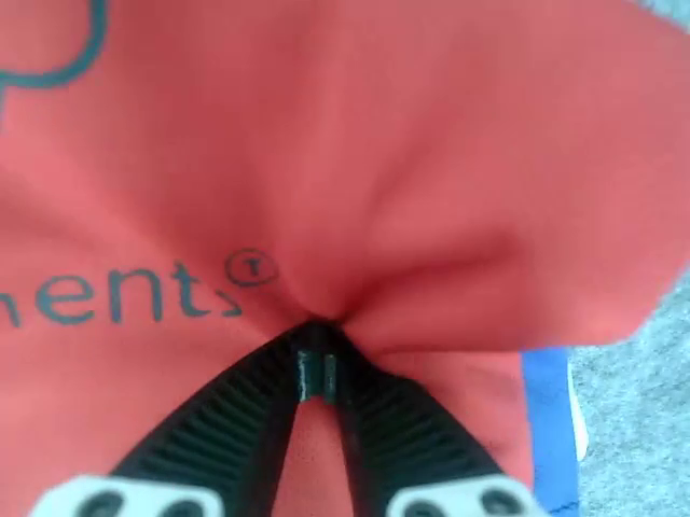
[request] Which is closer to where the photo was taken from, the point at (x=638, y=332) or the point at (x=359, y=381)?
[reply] the point at (x=359, y=381)
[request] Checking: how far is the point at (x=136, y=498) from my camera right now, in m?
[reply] 0.072 m
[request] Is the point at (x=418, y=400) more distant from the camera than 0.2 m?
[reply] no
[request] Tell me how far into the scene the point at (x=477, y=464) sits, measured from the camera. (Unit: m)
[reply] 0.085 m
